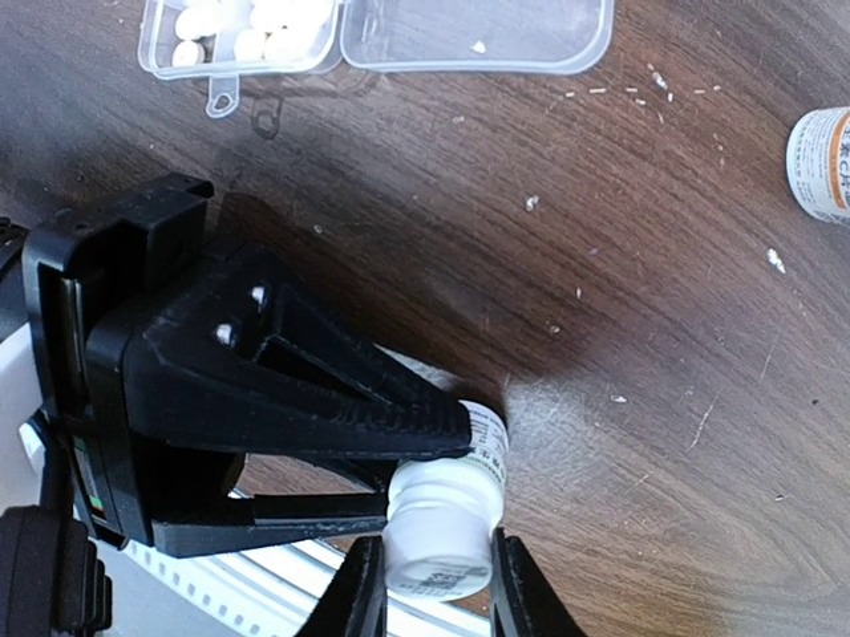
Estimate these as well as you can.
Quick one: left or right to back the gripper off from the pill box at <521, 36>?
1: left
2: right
1
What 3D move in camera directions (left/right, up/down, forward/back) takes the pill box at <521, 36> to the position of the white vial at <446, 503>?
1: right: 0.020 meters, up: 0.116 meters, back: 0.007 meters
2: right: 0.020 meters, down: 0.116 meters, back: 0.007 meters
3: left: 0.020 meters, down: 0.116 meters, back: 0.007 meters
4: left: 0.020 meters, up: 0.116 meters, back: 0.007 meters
3
